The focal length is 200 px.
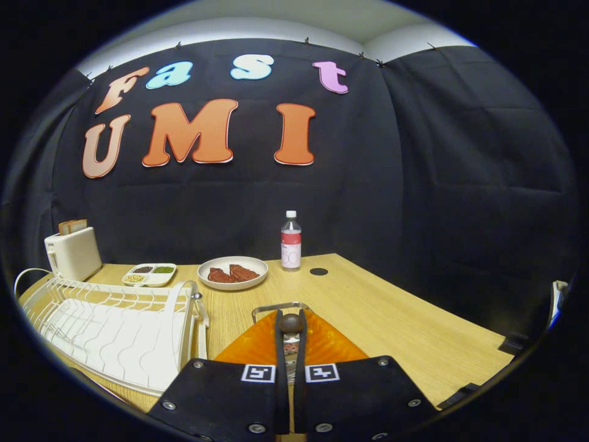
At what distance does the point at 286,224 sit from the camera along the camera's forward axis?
0.585 metres

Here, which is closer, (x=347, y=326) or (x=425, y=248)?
(x=347, y=326)

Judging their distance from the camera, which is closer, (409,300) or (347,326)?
(347,326)

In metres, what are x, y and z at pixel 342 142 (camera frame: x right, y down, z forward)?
(0.202, -0.380, 0.769)

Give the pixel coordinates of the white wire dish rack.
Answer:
[114, 329]

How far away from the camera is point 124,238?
0.558 metres

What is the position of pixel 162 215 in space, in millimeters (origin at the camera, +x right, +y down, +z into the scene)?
(-465, -28, 601)

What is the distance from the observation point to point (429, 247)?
75.7 cm

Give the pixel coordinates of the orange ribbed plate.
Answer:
[327, 345]

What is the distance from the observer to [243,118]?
64.6 cm

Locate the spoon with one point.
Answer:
[290,324]

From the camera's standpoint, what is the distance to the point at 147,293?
251 mm

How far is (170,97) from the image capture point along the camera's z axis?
54.6 cm

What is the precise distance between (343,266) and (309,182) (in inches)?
14.74

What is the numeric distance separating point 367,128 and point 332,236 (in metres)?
0.574

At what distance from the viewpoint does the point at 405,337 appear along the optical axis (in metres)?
0.235

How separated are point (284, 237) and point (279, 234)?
0.163 metres

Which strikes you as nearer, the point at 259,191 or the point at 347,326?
the point at 347,326

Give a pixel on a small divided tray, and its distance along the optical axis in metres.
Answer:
[149, 274], 0.435 metres

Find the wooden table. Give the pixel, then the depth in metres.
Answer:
(418, 332), 0.240 metres

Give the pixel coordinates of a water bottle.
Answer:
(290, 240)

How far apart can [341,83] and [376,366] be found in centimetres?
109.3

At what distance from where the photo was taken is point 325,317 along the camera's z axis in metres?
0.324
